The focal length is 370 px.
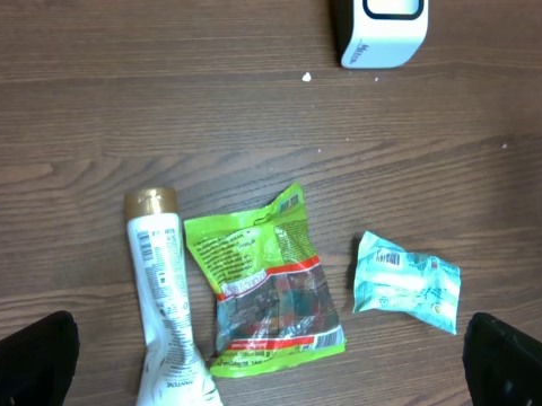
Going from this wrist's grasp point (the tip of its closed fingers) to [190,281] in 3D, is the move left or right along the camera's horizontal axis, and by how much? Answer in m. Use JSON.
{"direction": "left", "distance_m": 0.078}

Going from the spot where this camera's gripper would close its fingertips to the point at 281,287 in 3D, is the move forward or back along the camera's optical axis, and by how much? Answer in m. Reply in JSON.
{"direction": "forward", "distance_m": 0.256}

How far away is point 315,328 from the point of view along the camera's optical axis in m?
0.353

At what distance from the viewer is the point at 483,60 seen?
1.608 feet

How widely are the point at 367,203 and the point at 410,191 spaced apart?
5.8 cm

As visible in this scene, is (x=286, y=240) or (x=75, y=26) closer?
(x=286, y=240)

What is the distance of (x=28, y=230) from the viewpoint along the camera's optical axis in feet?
1.115

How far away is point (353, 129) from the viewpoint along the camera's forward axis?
0.431 meters

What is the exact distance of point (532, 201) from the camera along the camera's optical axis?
466 millimetres

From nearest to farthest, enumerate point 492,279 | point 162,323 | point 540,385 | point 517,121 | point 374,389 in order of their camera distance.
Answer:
point 540,385, point 162,323, point 374,389, point 492,279, point 517,121

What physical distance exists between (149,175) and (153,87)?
97 millimetres

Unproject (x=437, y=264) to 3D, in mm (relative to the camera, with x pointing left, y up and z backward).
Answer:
(-171, -63, -378)

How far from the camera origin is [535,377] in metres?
0.067

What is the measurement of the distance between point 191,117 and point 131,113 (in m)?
0.061

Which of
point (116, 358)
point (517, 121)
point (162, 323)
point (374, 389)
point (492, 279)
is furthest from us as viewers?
point (517, 121)

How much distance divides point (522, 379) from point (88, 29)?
1.492 ft

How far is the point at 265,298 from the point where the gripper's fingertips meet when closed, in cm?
25.9

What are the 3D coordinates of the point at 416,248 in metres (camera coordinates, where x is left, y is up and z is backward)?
(-0.166, -0.052, -0.421)

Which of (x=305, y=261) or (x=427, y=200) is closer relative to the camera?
(x=305, y=261)

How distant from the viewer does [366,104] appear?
0.440 metres

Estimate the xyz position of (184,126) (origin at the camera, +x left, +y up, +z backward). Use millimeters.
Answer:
(92, 81, -389)

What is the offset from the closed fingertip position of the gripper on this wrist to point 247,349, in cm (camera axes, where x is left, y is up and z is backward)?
(1.9, -10.1, -24.1)

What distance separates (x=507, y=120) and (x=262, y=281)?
0.392 meters

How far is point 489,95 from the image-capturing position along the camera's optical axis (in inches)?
18.97

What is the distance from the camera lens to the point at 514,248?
0.448m

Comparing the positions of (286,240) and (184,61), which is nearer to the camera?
(286,240)

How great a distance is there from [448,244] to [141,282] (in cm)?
34.1
